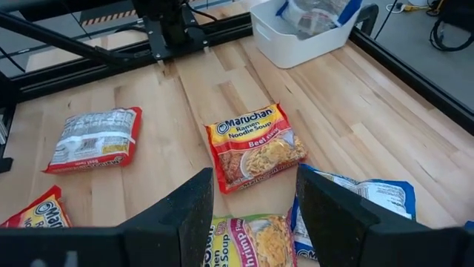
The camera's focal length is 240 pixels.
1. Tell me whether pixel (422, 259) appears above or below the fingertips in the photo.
below
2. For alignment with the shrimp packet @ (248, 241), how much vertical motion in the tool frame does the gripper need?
14.5 centimeters down
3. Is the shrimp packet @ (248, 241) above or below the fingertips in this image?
below
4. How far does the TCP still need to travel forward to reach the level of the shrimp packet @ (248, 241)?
10.8 centimeters
